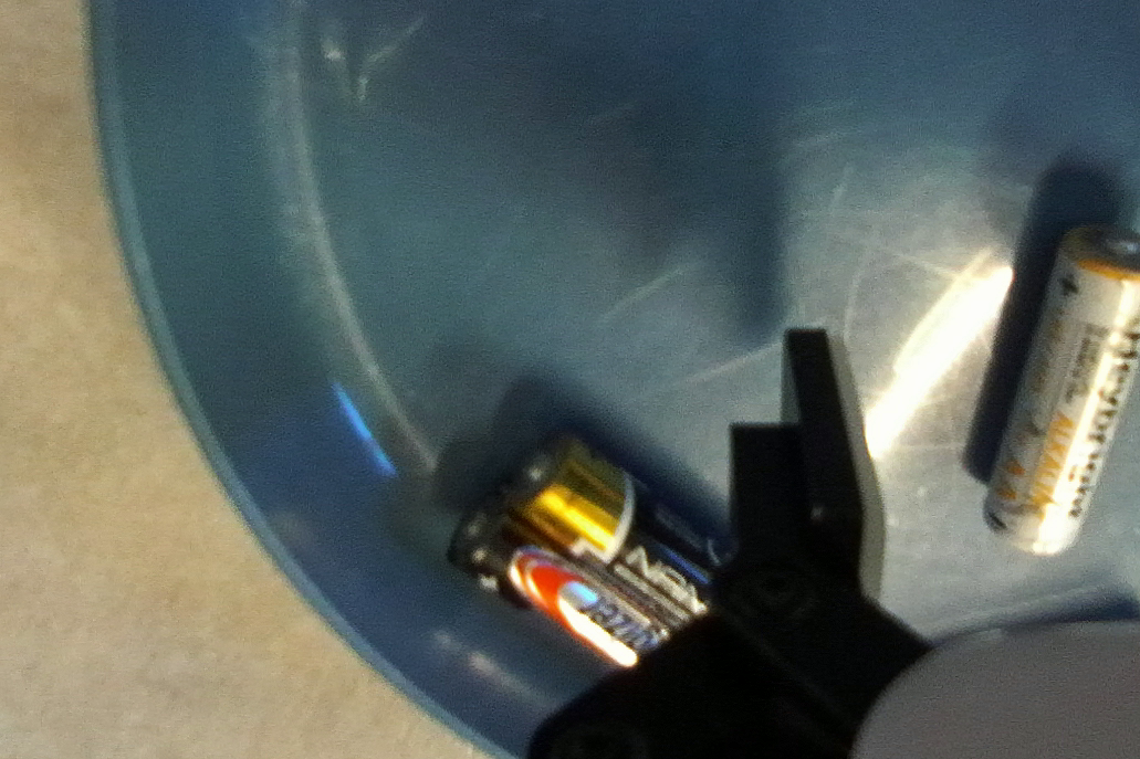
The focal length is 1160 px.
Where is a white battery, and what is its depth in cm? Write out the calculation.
Location: (1076, 394)
Edge pixels: (1024, 549), (1123, 228)
Size in pixels = √((1123 - 1024)² + (549 - 228)²) = 336 px
True size ≈ 5.0 cm
Depth = focal length × true size / size in pixels = 1160 × 5.0 / 336 = 17.3 cm
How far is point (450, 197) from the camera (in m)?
0.152
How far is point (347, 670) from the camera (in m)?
0.200
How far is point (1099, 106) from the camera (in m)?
0.152
